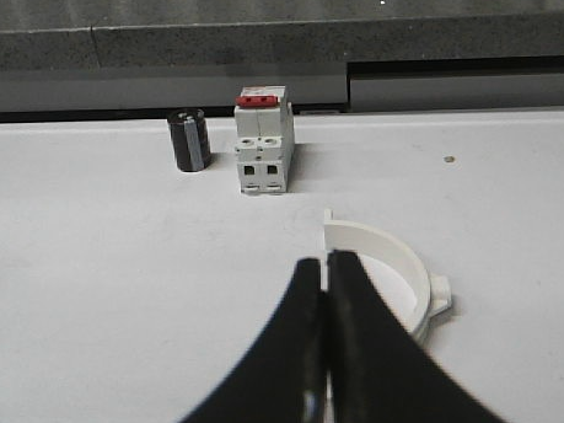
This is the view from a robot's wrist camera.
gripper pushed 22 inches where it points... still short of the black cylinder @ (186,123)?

No.

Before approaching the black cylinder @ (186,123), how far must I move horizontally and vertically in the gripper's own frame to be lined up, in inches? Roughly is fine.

Shift 4 inches to the left and 4 inches down.

